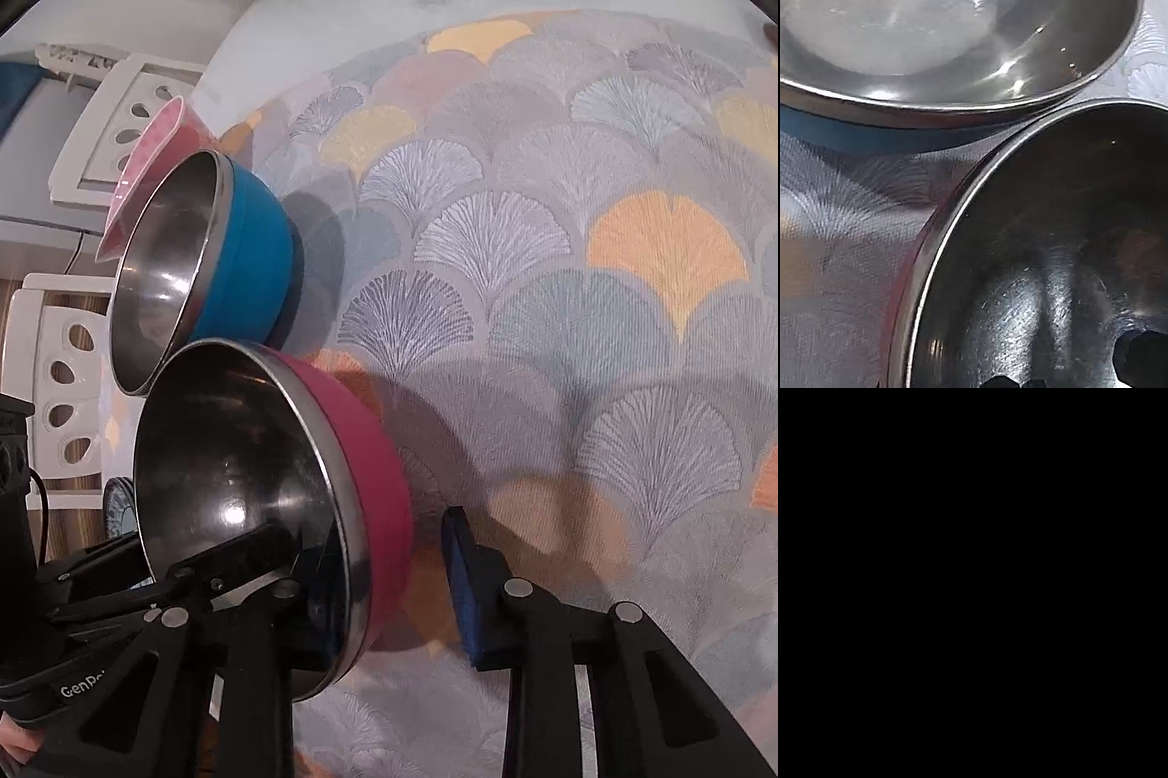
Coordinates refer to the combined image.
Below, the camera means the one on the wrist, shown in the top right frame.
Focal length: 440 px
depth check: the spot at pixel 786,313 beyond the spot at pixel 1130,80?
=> no
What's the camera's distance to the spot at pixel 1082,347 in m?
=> 0.122 meters
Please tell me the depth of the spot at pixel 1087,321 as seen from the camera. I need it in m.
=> 0.123 meters
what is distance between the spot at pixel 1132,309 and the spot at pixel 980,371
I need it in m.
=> 0.051 meters
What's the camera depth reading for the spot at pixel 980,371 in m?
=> 0.111 meters
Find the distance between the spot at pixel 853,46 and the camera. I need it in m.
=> 0.127 meters
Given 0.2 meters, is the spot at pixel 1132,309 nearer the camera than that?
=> yes
